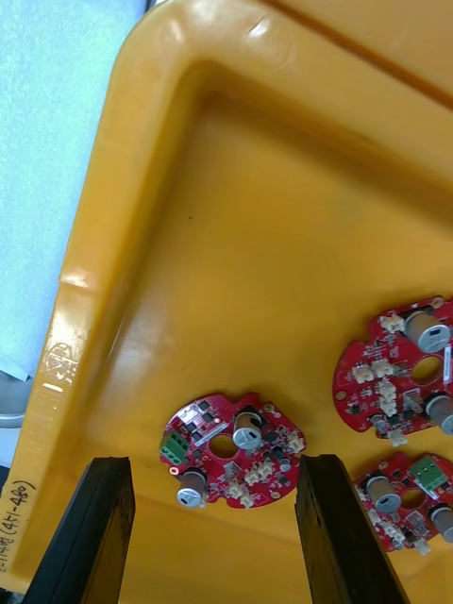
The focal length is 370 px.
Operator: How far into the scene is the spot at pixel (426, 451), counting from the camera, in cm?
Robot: approximately 24cm
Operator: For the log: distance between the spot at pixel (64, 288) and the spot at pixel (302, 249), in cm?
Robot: approximately 11cm
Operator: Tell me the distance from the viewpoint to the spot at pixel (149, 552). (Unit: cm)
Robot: approximately 25cm
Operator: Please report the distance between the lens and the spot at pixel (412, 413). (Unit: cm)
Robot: approximately 21cm
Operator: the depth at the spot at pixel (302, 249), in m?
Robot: approximately 0.18m
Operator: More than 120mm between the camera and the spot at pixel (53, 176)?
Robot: yes
